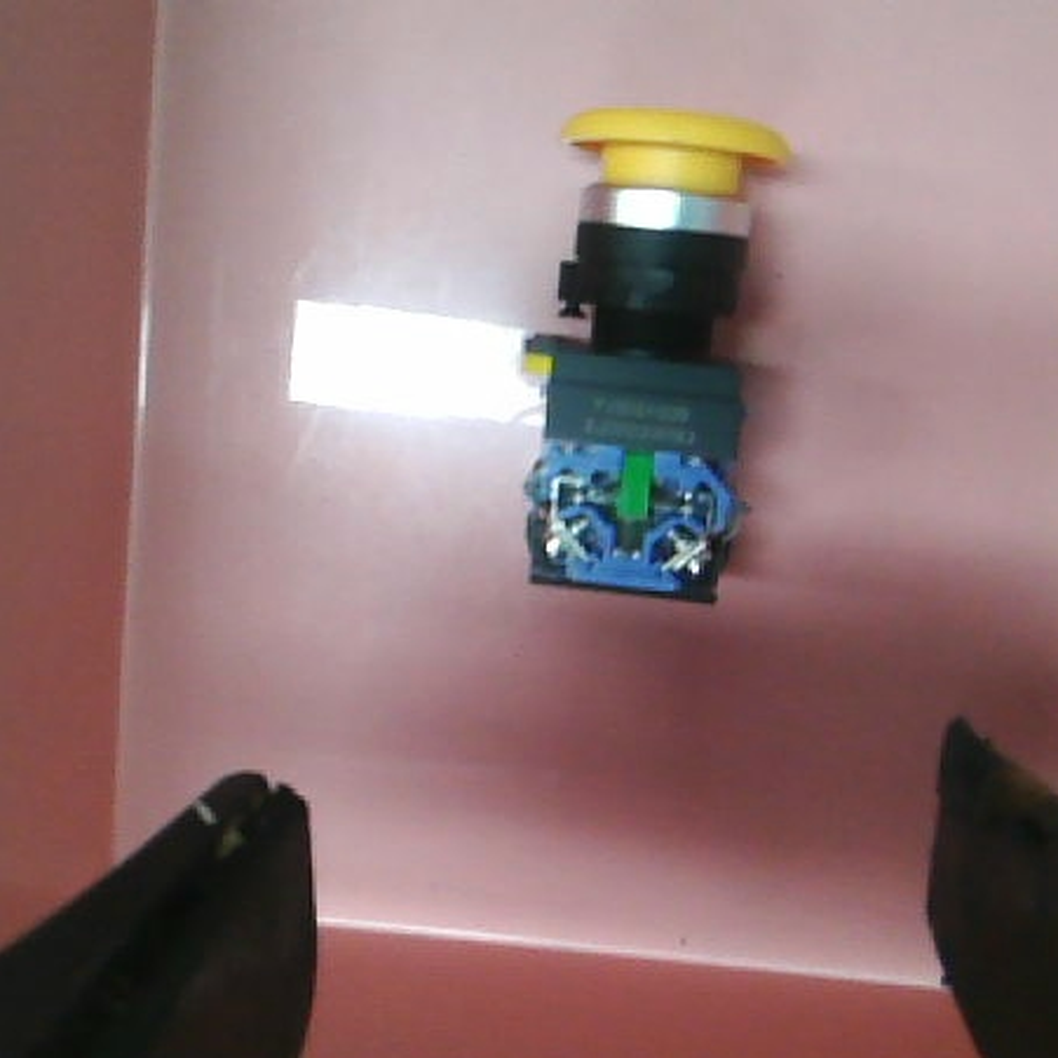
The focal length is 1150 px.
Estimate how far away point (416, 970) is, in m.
0.224
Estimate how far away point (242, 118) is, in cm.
21.4
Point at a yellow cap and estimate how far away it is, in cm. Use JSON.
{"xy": [679, 151], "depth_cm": 18.2}
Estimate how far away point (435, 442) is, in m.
0.221
